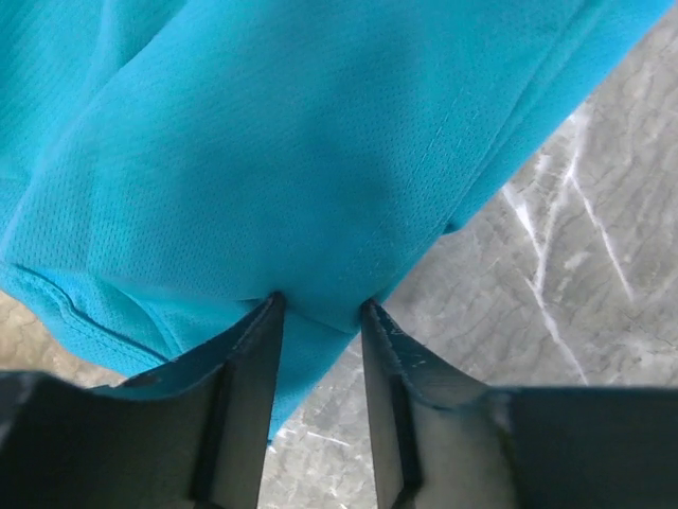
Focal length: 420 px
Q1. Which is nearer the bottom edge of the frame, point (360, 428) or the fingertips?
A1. point (360, 428)

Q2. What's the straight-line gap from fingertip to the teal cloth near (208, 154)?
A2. 2.5 in

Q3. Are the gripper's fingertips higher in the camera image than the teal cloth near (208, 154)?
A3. no

